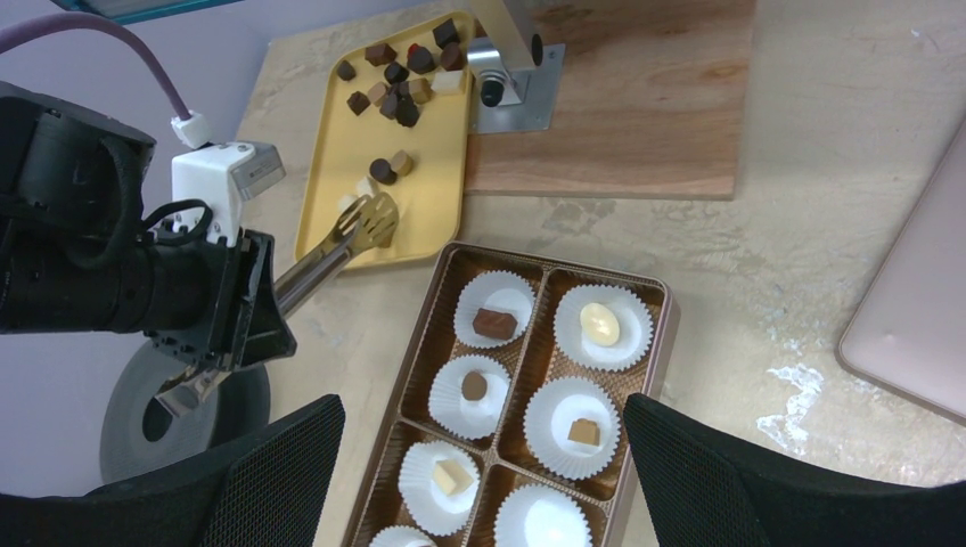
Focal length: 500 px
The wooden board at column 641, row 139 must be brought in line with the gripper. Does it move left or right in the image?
Left.
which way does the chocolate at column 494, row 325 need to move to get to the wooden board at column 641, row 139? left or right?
Right.
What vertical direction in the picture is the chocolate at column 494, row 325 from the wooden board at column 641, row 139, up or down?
Down.
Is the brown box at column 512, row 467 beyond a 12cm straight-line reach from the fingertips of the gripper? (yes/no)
Yes.
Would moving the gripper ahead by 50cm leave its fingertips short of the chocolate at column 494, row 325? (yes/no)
No.
